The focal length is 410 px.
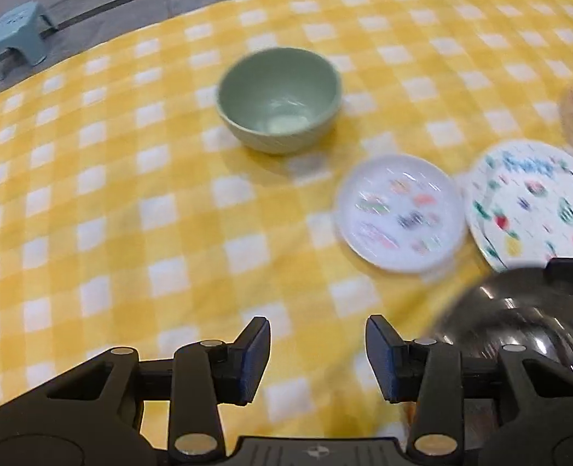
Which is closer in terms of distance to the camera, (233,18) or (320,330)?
(320,330)

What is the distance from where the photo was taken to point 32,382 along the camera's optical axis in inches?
10.89

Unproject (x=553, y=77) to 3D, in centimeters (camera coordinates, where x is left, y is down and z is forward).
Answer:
(-29.9, -17.7, 36.9)

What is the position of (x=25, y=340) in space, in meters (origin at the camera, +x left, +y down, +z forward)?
(0.226, 0.091, 0.292)

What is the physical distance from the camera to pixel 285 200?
1.070ft

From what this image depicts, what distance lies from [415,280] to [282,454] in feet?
0.814

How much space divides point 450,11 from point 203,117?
326mm

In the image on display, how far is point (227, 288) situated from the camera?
0.981ft

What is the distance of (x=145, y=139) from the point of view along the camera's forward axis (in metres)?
0.367

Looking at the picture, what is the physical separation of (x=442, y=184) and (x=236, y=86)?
0.188 meters

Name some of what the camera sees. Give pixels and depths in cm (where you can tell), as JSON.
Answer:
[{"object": "yellow checked table", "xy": [96, 219], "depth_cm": 33.5}, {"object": "steel bowl", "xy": [523, 334]}, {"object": "small white plate", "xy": [400, 213], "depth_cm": 30.9}, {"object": "green bowl", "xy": [279, 112], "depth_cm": 35.0}]

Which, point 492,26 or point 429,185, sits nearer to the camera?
point 429,185

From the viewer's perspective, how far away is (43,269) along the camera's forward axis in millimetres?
319

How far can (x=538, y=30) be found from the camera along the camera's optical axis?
407 mm

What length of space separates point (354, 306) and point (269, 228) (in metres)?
0.088

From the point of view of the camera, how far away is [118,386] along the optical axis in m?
0.080

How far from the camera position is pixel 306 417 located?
0.836ft
